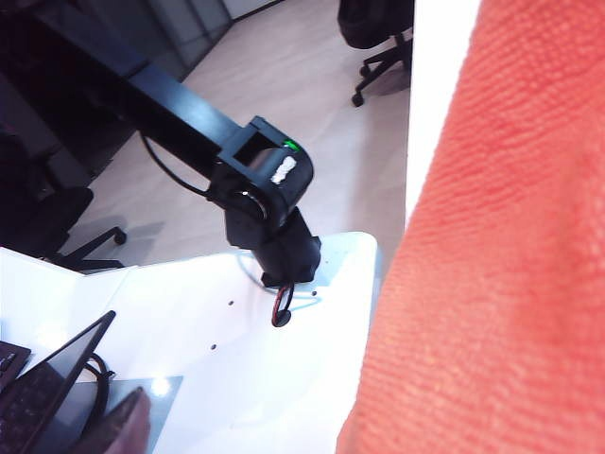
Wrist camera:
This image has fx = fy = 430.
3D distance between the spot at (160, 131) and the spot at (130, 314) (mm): 240
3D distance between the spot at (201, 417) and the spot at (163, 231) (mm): 2183
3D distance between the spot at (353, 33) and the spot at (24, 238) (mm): 1817
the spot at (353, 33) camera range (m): 1.931
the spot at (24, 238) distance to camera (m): 2.066
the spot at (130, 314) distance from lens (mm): 494
